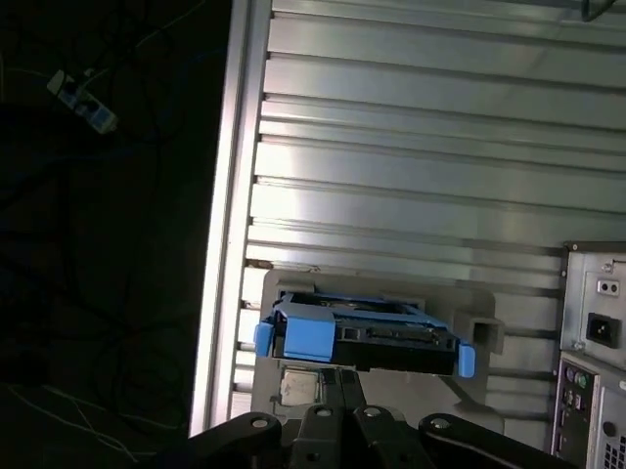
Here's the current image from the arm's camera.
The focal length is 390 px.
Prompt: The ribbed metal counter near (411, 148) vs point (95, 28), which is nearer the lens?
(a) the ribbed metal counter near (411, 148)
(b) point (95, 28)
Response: (a)

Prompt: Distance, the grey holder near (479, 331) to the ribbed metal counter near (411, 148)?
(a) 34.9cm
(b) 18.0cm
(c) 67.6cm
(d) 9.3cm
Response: (b)

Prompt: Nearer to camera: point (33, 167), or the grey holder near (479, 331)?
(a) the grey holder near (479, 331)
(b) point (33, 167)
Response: (a)

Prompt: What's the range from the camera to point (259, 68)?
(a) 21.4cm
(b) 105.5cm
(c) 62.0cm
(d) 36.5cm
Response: (d)

